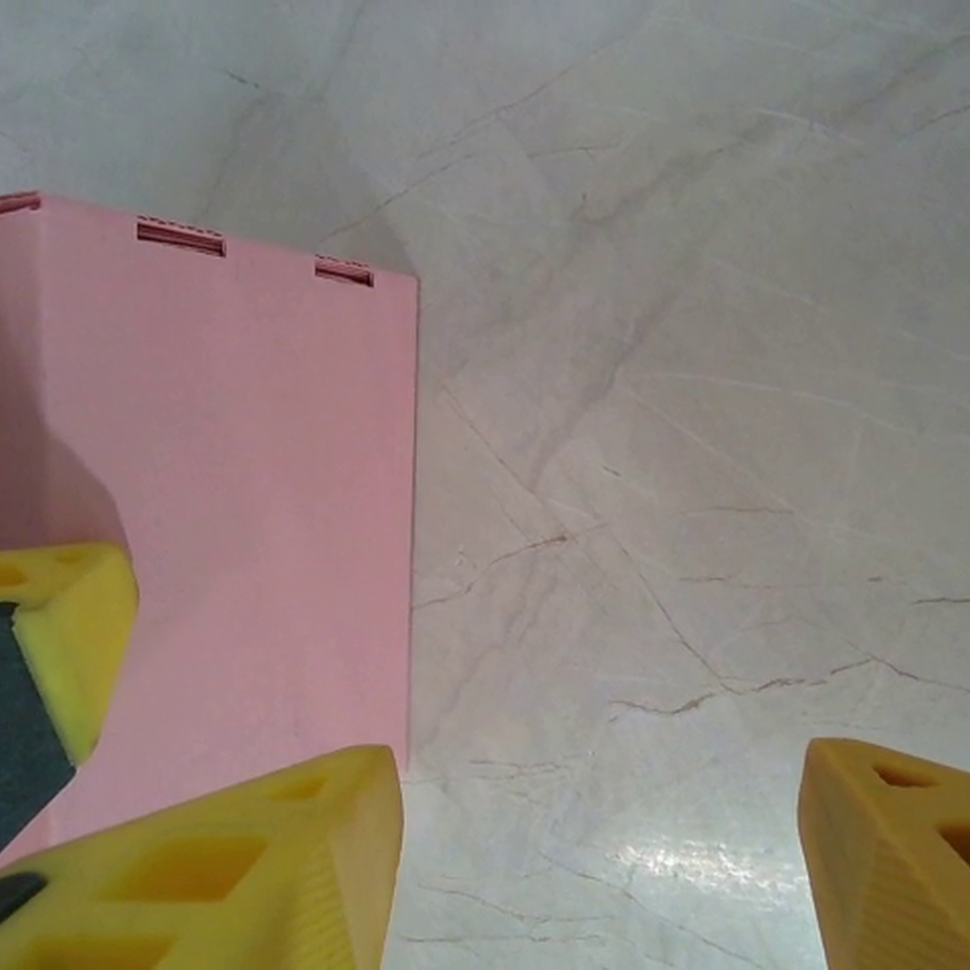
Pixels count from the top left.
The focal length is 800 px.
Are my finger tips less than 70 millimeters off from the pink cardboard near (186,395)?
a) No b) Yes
a)
